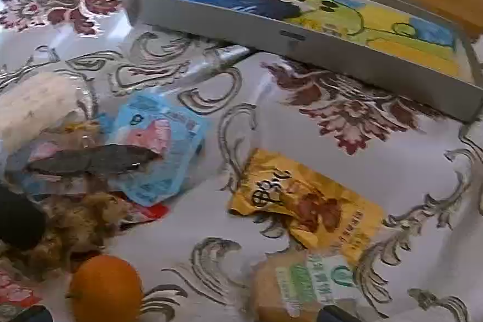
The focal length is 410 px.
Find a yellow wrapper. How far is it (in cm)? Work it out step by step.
Location: (328, 214)
Endpoints: (243, 175), (371, 239)
Size in the image = sqrt((371 - 243)^2 + (239 - 175)^2) = 143 px
True size ≈ 9.8 cm
Depth = focal length * true size / size in the image = 410 * 9.8 / 143 = 28.1 cm
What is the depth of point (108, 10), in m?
0.413
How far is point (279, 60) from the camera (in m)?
0.356
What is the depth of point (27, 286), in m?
0.186
